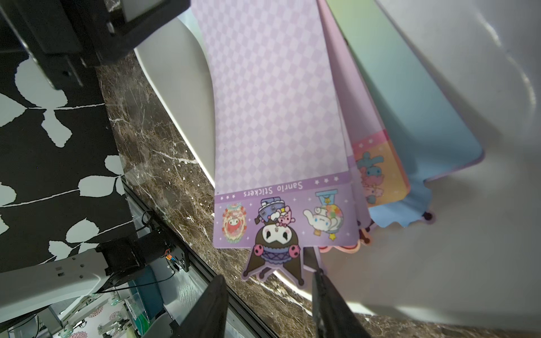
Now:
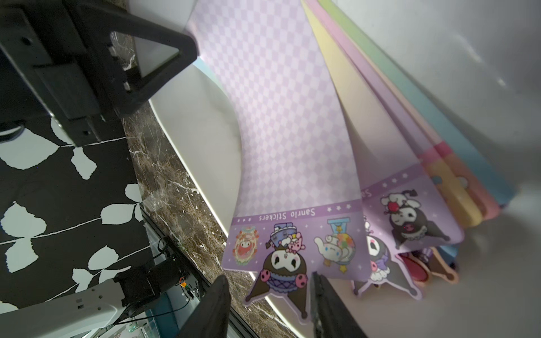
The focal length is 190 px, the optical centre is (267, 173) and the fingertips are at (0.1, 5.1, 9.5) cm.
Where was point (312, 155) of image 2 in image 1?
[298, 127]
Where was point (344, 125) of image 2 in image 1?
[334, 97]
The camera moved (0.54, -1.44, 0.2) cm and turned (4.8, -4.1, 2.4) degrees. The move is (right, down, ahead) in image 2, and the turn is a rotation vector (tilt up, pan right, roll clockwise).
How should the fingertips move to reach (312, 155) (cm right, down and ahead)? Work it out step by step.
In image 1: (298, 127)
Lens distortion: small, but non-square pixels can throw off triangulation
Depth by eye ≈ 13.7 cm
Right of the camera = (x - centre x) * depth / focal length = (312 - 267) * 13.7 / 190 = 3.2 cm
Down from the camera = (y - centre y) * depth / focal length = (155 - 173) * 13.7 / 190 = -1.3 cm
Offset = (right, down, depth) - fingertips = (3.2, -1.3, 13.7) - (0.1, 5.1, 9.5) = (3.1, -6.4, 4.2) cm
Between the fingers? no
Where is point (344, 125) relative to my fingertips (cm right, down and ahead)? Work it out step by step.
In image 1: (334, 97)
Lens distortion: small, but non-square pixels can throw off triangulation
Depth by eye ≈ 12.3 cm
Right of the camera ≈ 4.9 cm
Down from the camera ≈ -2.9 cm
Offset = (right, down, depth) - fingertips = (4.9, -2.9, 12.3) - (0.1, 5.1, 9.5) = (4.8, -8.0, 2.8) cm
Between the fingers? no
